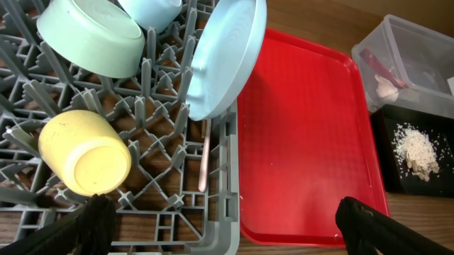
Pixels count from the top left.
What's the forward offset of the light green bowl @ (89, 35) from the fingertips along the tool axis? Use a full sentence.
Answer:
The remaining forward travel before the fingers are even with the light green bowl @ (89, 35) is 19.0cm.
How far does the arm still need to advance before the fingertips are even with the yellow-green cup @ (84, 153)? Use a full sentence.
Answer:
Along the gripper's pointing direction, the yellow-green cup @ (84, 153) lies ahead of the fingertips by 9.5cm.
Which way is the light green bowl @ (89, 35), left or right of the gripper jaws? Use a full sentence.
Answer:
Relative to my fingers, the light green bowl @ (89, 35) is on my left.
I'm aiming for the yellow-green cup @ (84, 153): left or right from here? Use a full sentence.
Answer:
The yellow-green cup @ (84, 153) lies to the gripper's left.
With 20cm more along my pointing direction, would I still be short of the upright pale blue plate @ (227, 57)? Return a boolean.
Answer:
true
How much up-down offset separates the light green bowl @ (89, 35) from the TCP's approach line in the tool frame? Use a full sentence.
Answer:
The gripper's vertical error to the light green bowl @ (89, 35), expressed in its own frame, is 5.4cm up.
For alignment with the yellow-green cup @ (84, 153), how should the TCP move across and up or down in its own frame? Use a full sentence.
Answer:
To line the gripper up with the yellow-green cup @ (84, 153) in its own frame, it should move 12.2cm left and 3.4cm down.
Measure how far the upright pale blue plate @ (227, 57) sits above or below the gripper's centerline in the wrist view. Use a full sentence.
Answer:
According to the wrist camera, the upright pale blue plate @ (227, 57) sits relative to the claw's center line at 1.9cm up.
